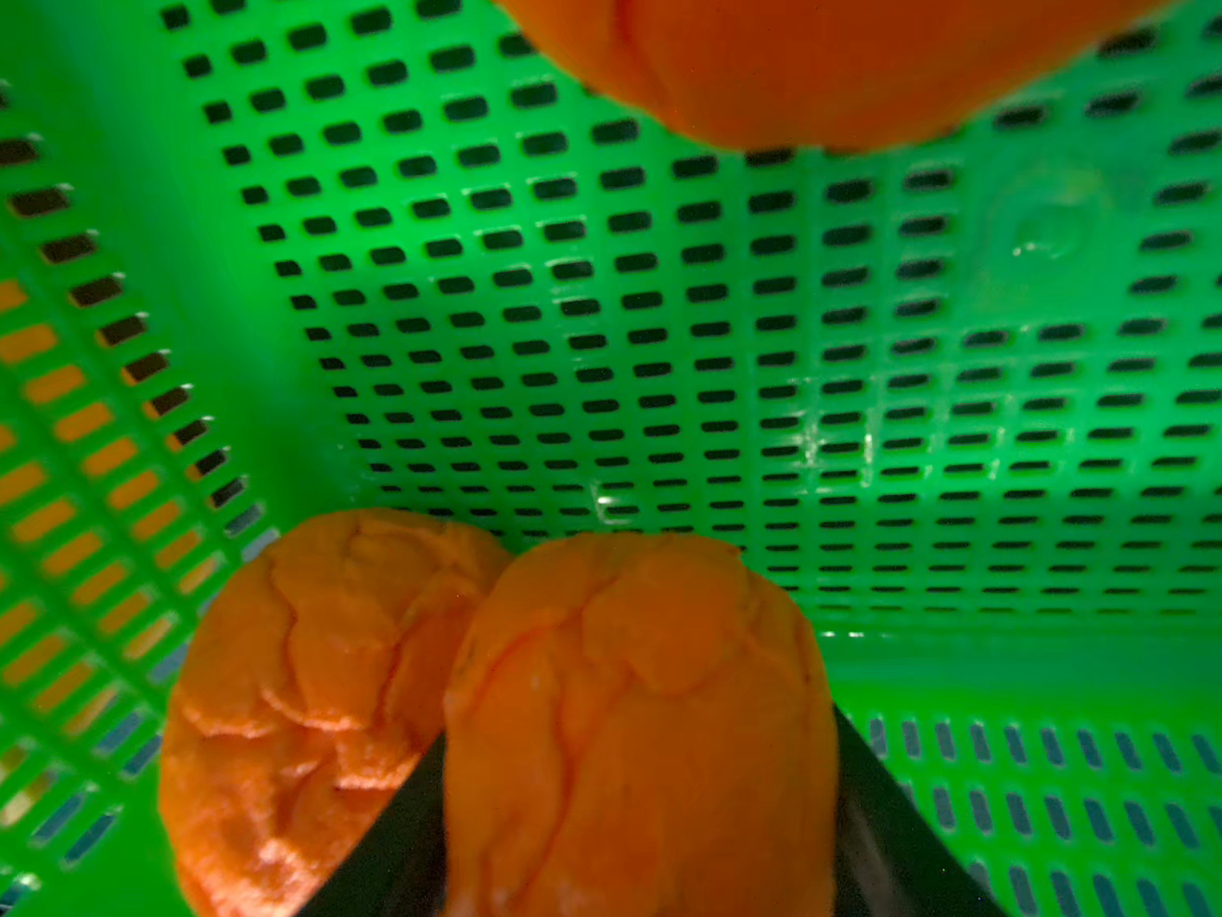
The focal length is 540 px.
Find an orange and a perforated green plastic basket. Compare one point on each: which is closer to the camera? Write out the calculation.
Orange: pixel (645, 759), depth ≈ 6.2 cm
Perforated green plastic basket: pixel (282, 262), depth ≈ 10.9 cm
Comparison: 6.2 < 10.9
Closer: orange
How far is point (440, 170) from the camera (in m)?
0.094
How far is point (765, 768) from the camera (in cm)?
6.3
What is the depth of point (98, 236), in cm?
9.8
